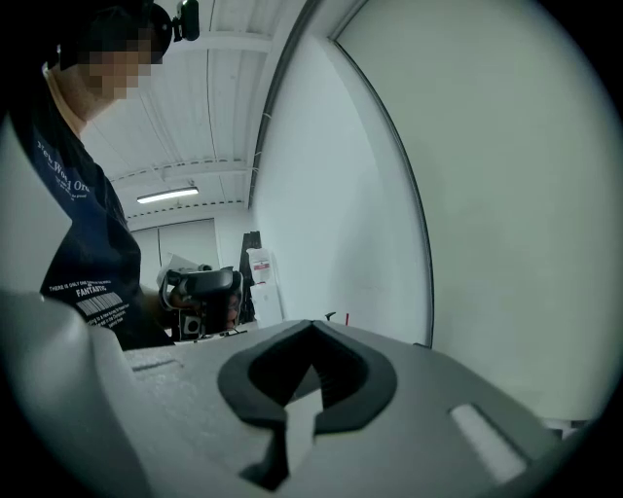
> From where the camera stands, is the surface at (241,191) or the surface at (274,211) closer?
The surface at (274,211).
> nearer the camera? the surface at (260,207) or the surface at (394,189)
The surface at (394,189).
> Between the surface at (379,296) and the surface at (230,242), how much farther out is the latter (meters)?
Approx. 3.14 metres.
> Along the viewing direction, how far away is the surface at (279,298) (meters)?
Approx. 1.71 metres.
